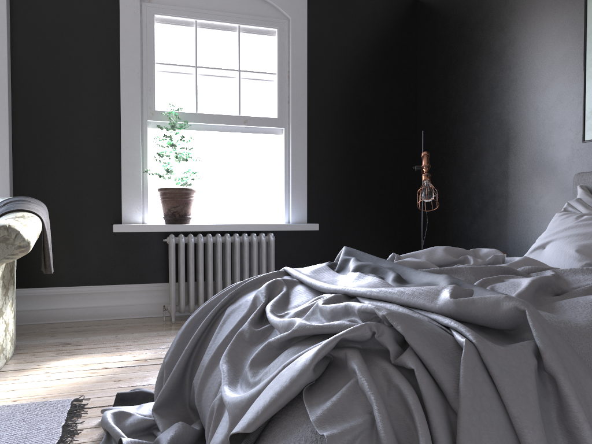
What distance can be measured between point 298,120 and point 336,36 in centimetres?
109

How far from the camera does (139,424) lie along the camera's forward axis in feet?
7.48

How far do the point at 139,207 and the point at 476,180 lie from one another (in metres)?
3.23

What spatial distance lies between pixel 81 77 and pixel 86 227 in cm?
141

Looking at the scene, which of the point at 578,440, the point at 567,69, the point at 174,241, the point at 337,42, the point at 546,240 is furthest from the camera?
the point at 337,42

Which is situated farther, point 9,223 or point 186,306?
point 186,306

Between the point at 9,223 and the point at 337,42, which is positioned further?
the point at 337,42

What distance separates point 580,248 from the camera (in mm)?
2896

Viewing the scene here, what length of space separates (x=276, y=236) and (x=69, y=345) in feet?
7.55

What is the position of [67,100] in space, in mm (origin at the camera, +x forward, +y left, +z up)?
(4761, 2118, 1220)

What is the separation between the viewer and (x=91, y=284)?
16.0ft

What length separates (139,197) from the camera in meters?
4.85

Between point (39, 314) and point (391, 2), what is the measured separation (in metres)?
4.90

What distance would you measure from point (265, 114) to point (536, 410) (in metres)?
4.48

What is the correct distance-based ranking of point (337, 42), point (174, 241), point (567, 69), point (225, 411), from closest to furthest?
point (225, 411) → point (567, 69) → point (174, 241) → point (337, 42)

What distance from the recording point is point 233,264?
509cm

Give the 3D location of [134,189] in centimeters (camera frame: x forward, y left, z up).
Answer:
(484, 152, 40)

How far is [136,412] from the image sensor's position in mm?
2445

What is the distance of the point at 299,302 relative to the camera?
2.15 m

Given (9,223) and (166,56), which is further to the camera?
(166,56)

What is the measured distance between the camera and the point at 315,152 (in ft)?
18.2

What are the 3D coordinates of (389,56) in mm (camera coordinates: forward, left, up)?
(5777, -1059, 1982)

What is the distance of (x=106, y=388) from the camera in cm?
295
